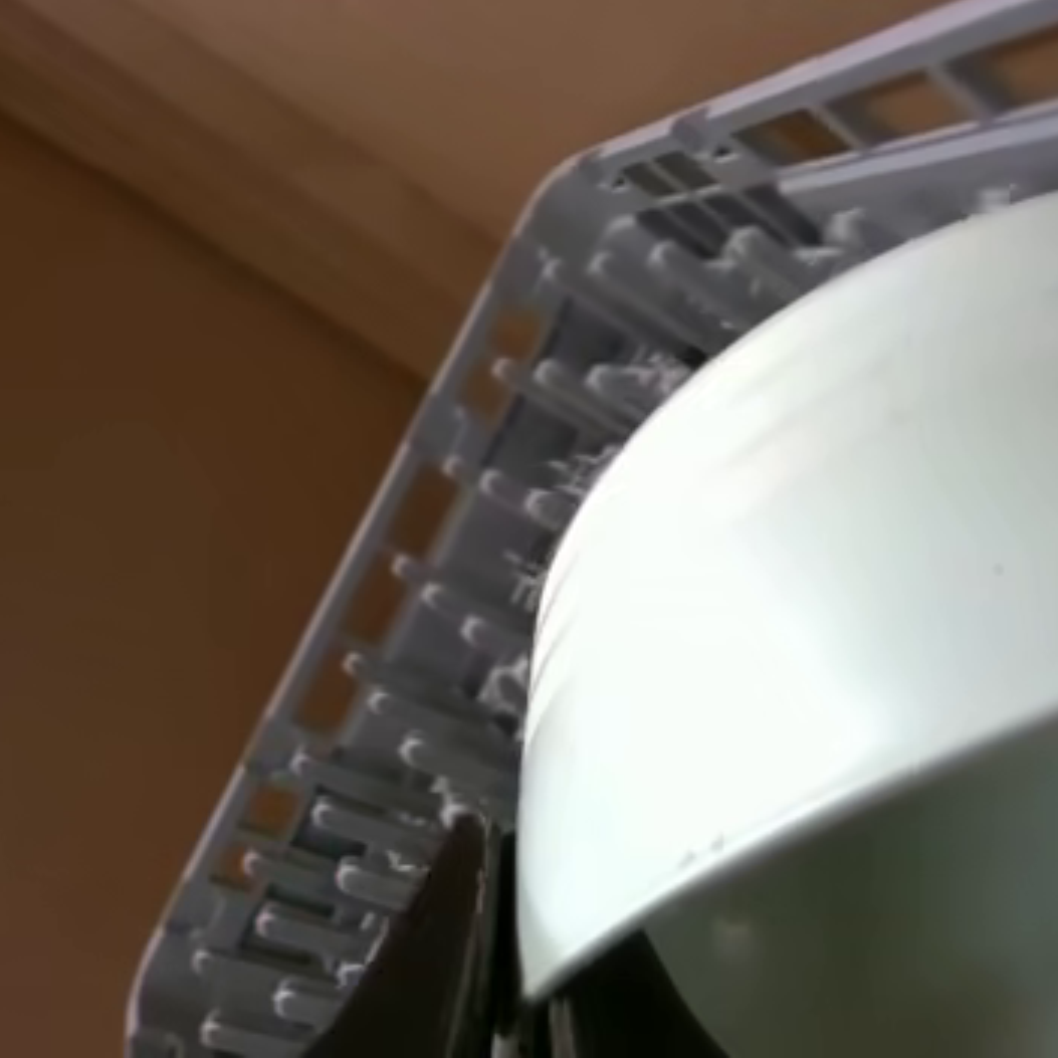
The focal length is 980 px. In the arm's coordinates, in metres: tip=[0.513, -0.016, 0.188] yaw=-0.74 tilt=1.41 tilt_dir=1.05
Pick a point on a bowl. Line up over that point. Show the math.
Bowl: at (1011, 577)
Spot straight below the gripper: (1006, 1053)
Offset right in the image ≈ 0.056 m
Offset up in the image ≈ -0.007 m, after correcting for the viewing angle (in raw pixels, the point is above the landing spot)
Image right, in the arm's axes = (cos(yaw), sin(yaw)) = (cos(-0.74), sin(-0.74)) = (0.738, -0.674)
Image up, in the arm's axes = (-sin(yaw), cos(yaw)) = (0.674, 0.738)
Move = offset right * image right + offset up * image up = 0.056 * (0.738, -0.674) + (-0.007) * (0.674, 0.738) = (0.037, -0.043) m
Goal = tip + move = (0.513, -0.016) + (0.037, -0.043) = (0.550, -0.059) m
Distance to move = sqrt(0.037^2 + (-0.043)^2) = 0.057 m
Lined up before the move (within 0.02 m)? 0.057 >= 0.02, so no
